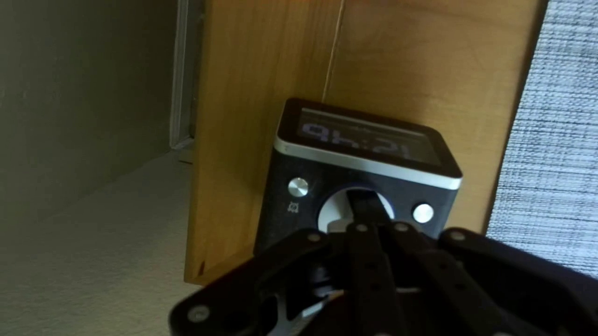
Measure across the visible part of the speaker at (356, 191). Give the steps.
Real size ≈ 9.5 cm
Opposite edges: (267, 174), (451, 209)
Size in pixels = √((451 − 267)² + (209 − 174)²) = 187 px
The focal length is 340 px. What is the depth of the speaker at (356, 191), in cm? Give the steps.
Distance from the camera = focal length × real size ÷ size in pixels = 340 × 9.5 ÷ 187 = 17.3 cm
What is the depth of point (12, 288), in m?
0.342
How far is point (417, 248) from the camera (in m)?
0.111
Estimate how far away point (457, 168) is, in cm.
17.7
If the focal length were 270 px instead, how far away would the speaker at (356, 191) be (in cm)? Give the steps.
Distance from the camera = focal length × real size ÷ size in pixels = 270 × 9.5 ÷ 187 = 13.7 cm
